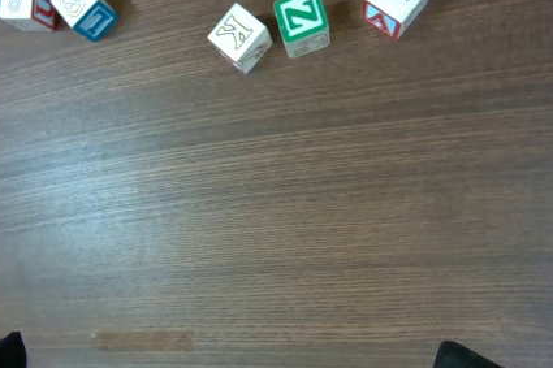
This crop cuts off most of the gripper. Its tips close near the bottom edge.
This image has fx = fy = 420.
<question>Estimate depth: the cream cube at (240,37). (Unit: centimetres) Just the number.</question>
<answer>28.0</answer>
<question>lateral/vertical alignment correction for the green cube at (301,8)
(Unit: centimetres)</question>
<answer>4.5 to the right, 7.5 up</answer>
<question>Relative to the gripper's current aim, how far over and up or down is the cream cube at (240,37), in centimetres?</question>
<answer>0.6 to the right, 5.8 up</answer>
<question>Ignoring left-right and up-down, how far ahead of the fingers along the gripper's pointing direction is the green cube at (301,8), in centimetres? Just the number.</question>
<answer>22.7</answer>
